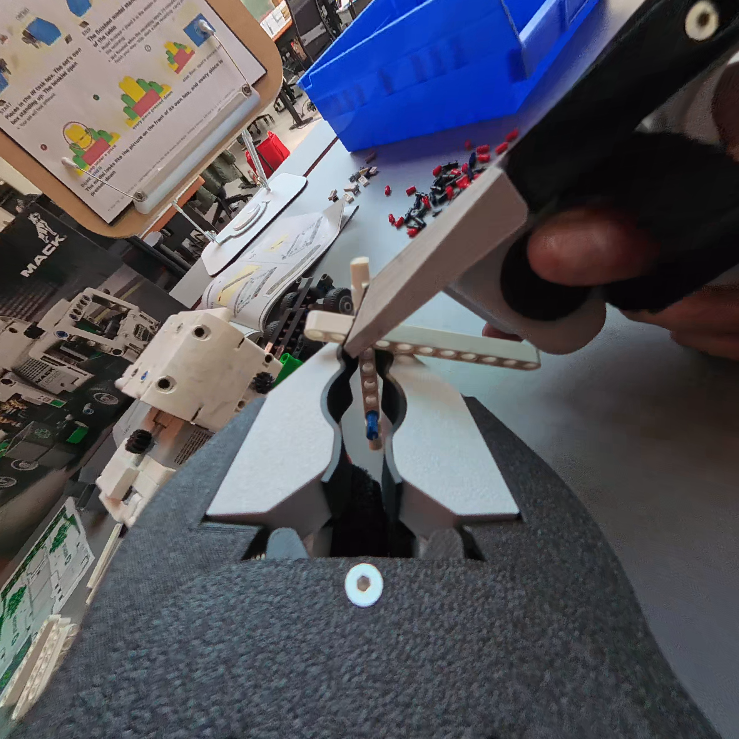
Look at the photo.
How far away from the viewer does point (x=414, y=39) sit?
Depth: 0.280 meters.

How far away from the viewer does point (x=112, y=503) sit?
Depth: 0.164 meters.

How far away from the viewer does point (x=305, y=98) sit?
Depth: 4.531 meters.

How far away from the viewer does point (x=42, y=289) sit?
Depth: 0.329 meters.

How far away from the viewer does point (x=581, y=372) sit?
Depth: 0.149 meters.

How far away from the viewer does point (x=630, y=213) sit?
Depth: 0.074 meters.

